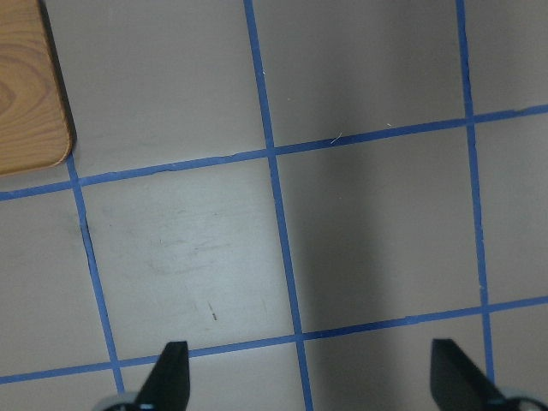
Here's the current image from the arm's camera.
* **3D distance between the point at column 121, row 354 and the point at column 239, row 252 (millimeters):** 205
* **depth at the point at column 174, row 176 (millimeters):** 480
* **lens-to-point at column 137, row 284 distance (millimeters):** 498
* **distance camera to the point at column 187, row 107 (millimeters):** 469
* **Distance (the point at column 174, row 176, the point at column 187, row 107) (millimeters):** 84
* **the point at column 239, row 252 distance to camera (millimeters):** 493
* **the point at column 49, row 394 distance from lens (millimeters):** 518
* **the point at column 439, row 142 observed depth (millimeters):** 476
